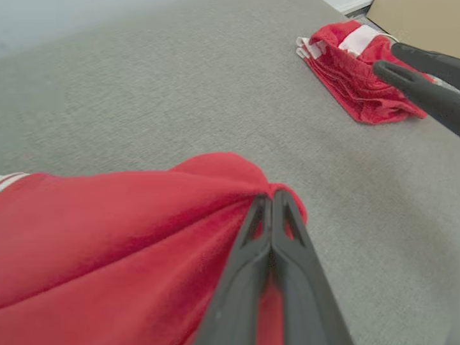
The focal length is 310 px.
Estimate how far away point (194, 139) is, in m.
0.27
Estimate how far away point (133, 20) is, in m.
0.36
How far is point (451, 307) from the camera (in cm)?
27.8
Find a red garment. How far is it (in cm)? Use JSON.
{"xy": [374, 102], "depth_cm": 35.4}
